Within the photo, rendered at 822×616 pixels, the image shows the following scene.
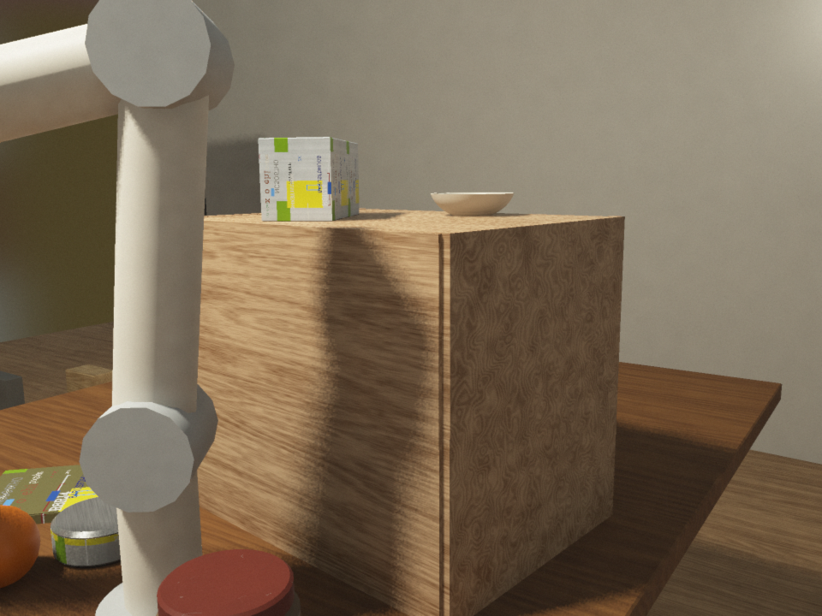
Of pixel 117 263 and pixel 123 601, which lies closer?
pixel 117 263

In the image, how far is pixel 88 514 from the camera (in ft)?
2.250

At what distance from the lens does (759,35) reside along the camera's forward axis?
2.574m

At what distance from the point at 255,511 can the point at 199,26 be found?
1.484 ft

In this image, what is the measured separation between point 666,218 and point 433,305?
256.3cm

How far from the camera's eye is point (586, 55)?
297.2 cm

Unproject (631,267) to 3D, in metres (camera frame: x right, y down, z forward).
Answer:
(0.891, -0.164, 2.982)

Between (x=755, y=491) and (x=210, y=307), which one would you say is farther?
(x=755, y=491)

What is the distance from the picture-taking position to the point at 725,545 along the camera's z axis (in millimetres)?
2073

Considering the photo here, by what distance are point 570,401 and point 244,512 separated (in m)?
0.333

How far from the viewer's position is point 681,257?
285.2 centimetres

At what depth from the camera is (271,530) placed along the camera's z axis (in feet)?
2.284

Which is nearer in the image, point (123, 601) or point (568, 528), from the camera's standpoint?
point (123, 601)

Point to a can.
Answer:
(86, 535)

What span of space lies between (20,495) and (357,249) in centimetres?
49.9

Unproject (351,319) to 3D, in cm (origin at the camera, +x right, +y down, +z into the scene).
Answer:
(-4.7, 0.9, 58.1)

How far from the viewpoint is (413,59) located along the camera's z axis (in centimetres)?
350.3

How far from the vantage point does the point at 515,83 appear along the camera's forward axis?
10.457 ft
